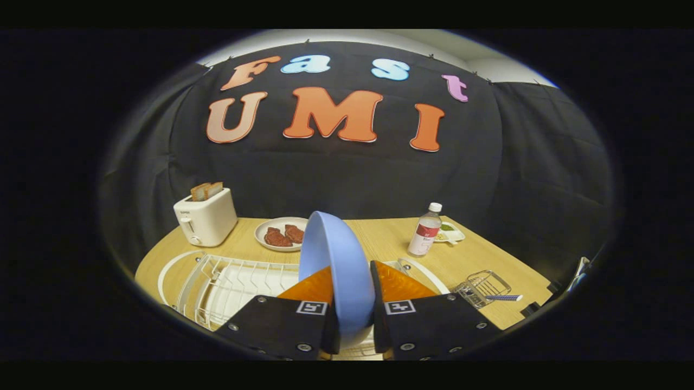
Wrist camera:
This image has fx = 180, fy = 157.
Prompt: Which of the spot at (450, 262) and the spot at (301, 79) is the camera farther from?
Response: spot at (301, 79)

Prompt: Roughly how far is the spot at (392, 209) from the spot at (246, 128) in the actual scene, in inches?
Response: 27.5

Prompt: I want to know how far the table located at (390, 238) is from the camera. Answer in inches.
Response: 21.2

